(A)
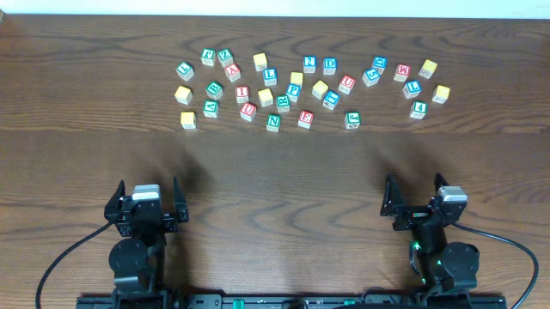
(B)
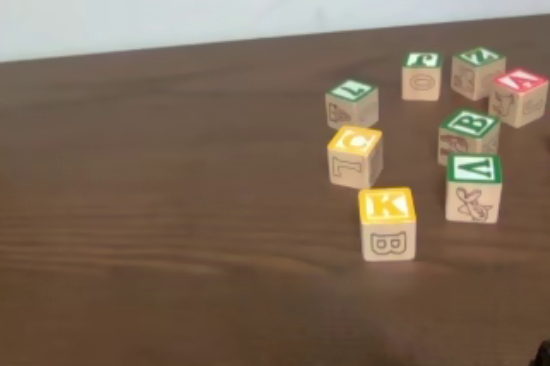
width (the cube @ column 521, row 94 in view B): 40 mm
